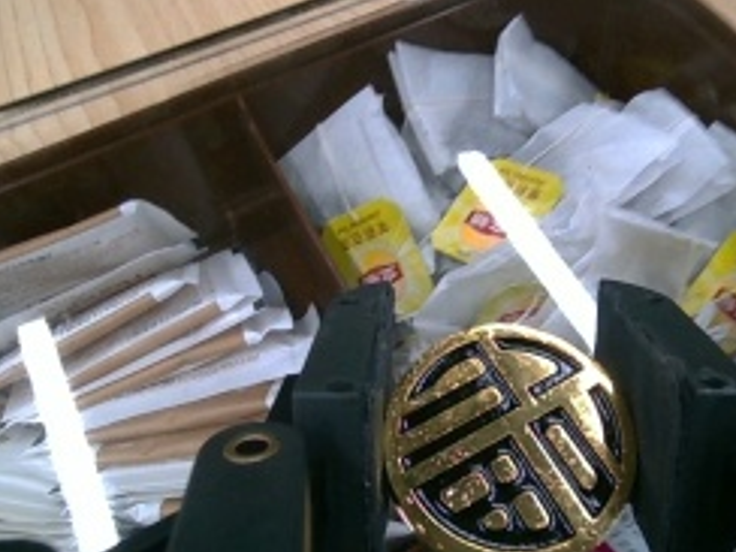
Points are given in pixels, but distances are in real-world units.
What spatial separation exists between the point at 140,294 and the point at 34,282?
1.03 inches

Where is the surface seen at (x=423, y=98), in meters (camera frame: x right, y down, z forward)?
(0.016, -0.051, 0.187)

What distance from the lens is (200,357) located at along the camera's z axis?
168 millimetres

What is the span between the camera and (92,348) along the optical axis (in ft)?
0.57

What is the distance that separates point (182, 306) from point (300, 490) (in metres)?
0.12

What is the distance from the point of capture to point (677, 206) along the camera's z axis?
0.17 meters

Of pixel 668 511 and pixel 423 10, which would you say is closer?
pixel 668 511

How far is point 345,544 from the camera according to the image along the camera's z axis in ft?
0.24

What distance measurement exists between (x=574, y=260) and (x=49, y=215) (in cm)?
13.5

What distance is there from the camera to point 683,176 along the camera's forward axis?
164 millimetres

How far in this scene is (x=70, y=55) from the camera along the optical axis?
0.939 feet

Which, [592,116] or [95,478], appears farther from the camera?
[592,116]

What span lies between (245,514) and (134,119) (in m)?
0.14

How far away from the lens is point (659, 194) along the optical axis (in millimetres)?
165

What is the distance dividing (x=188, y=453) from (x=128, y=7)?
0.747 ft

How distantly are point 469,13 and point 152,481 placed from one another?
0.504 feet

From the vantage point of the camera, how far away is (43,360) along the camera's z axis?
0.17 metres

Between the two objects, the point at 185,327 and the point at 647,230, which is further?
the point at 185,327

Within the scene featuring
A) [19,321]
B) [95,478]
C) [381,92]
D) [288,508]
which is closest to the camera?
[288,508]

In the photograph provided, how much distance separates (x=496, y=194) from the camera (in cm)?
17.3

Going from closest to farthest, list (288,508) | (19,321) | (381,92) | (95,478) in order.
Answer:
(288,508) → (95,478) → (19,321) → (381,92)

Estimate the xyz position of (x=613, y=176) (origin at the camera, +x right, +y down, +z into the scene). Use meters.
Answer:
(0.063, -0.026, 0.163)

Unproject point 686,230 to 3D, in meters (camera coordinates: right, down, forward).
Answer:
(0.087, -0.012, 0.170)
